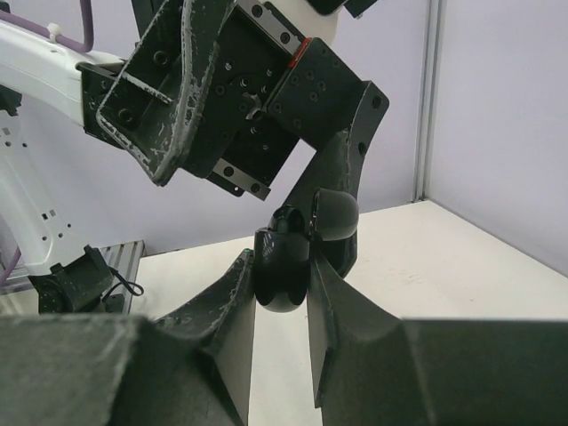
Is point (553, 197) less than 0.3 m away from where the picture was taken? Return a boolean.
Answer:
False
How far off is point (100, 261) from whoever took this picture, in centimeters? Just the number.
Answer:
48.1
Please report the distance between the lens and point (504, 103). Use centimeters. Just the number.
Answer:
63.9
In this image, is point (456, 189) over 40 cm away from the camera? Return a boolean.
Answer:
True
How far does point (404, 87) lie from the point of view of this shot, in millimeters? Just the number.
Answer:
816
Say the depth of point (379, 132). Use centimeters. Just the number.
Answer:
84.6
